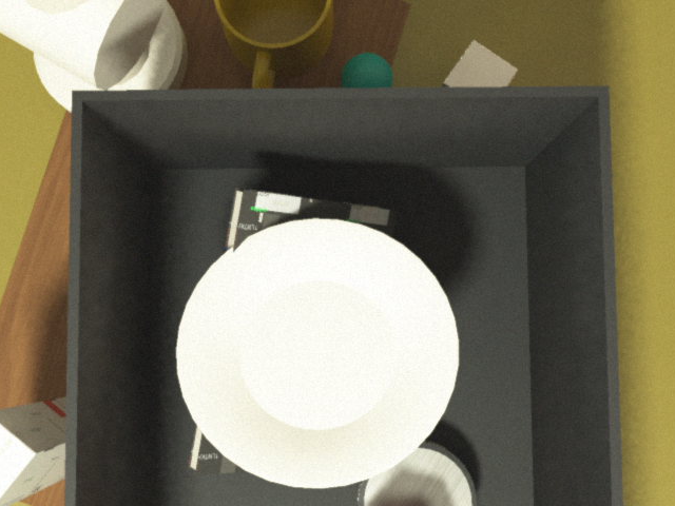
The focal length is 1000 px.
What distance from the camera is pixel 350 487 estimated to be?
751 millimetres

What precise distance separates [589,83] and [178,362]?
0.394 metres

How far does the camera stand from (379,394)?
62.3cm

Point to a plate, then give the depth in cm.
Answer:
(317,353), 63.4 cm

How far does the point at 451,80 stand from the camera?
2.445 feet

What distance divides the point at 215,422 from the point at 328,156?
0.221 m

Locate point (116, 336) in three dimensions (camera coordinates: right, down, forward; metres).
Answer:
(-0.142, 0.054, 0.641)

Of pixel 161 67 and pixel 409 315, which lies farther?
pixel 161 67

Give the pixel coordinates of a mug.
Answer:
(276,28)

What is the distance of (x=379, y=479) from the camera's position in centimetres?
71.8

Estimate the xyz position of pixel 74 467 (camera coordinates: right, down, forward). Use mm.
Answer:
(-142, 116, 539)

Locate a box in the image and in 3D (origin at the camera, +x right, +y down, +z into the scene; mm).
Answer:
(8, 454), at (-191, 118, 580)

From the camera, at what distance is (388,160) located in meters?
0.746

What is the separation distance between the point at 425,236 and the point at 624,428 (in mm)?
210

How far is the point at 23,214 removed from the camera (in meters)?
0.776

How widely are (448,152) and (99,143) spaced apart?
0.823ft

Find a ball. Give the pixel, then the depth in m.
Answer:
[366,72], 0.744 m

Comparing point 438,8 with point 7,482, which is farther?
point 438,8

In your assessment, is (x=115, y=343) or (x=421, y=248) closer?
(x=115, y=343)

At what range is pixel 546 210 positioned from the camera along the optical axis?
696mm

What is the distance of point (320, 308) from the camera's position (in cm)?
64.7
